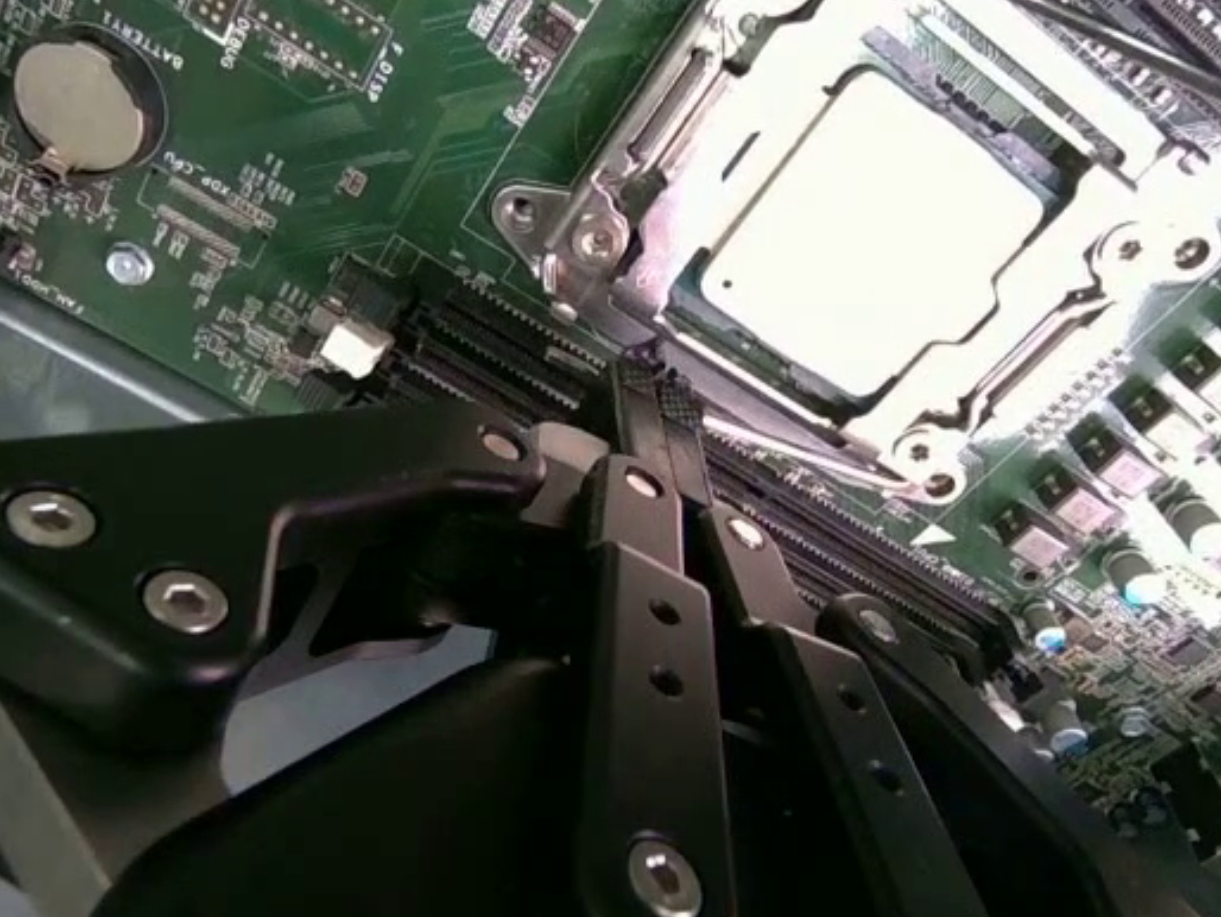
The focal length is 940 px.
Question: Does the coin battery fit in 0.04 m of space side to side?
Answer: yes

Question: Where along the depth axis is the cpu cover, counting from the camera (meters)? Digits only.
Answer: 0.139

